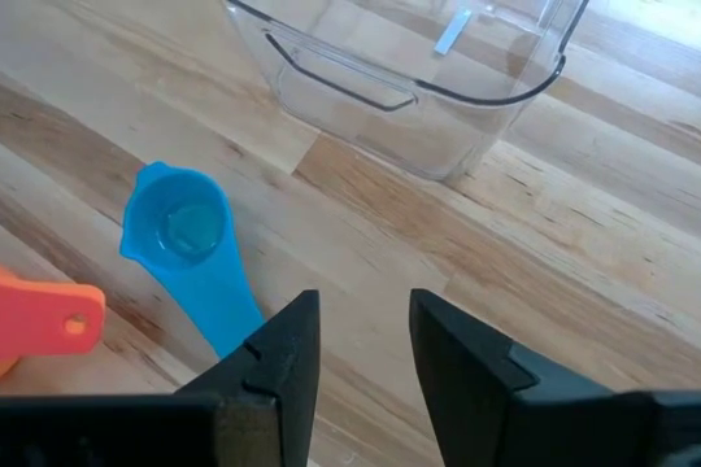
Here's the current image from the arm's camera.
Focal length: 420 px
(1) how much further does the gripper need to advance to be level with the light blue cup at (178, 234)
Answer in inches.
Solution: 5.8 inches
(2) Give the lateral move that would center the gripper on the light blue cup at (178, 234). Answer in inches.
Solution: Left 4.1 inches
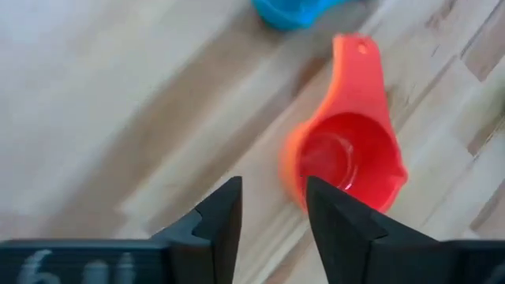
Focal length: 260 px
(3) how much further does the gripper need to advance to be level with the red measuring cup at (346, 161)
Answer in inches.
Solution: 4.0 inches
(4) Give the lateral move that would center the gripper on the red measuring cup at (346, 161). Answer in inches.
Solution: Right 2.7 inches
